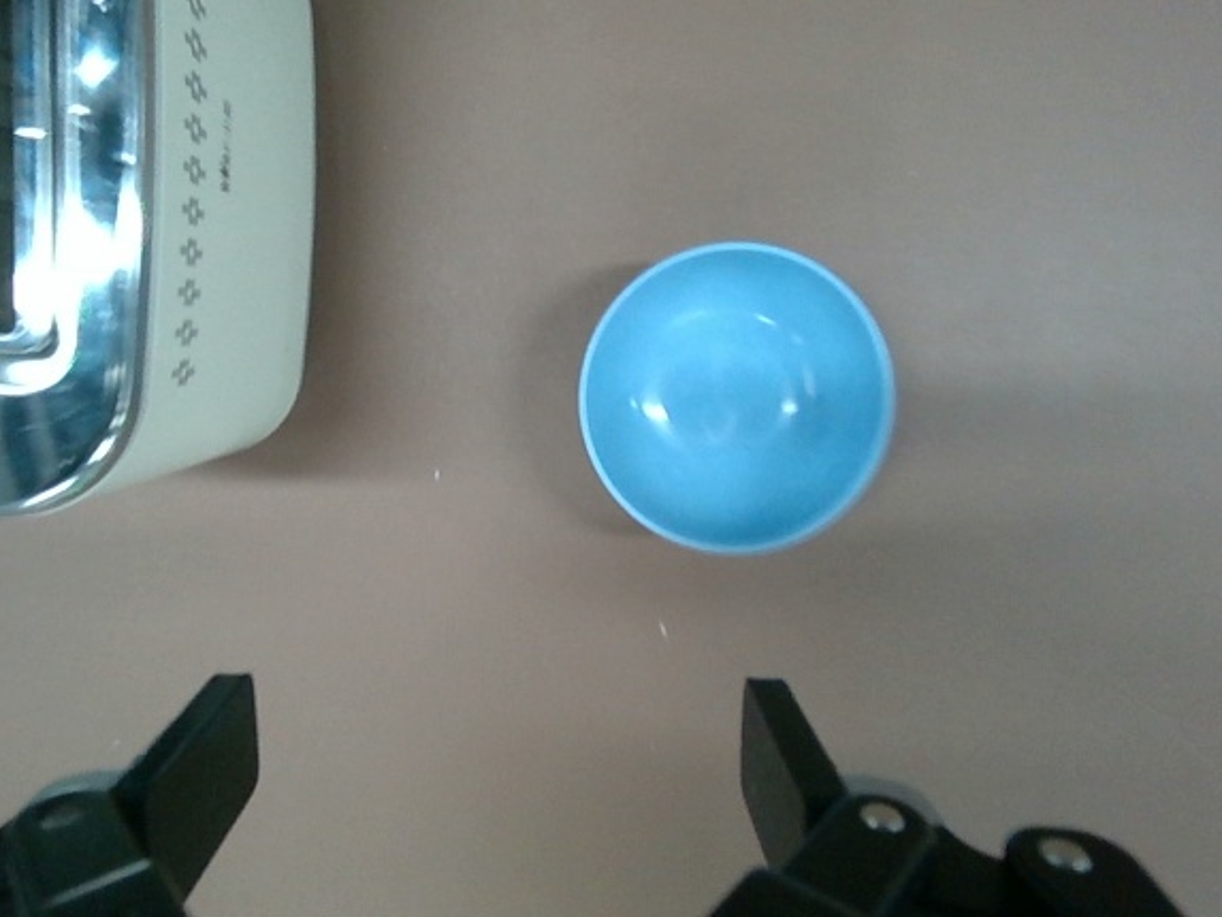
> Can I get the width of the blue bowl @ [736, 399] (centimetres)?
13.8 cm
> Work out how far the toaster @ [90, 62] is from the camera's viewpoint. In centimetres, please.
23.4 cm
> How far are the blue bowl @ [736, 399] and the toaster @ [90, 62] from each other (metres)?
0.291 m
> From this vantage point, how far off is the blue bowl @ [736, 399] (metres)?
0.399 m
